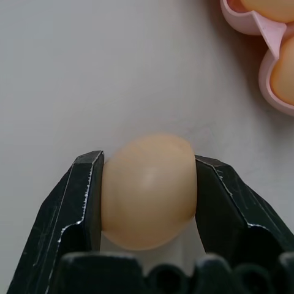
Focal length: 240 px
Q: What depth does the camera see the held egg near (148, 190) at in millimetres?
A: 78 mm
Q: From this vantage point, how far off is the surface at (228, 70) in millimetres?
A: 135 mm
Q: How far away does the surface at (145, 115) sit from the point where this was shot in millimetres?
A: 119 mm
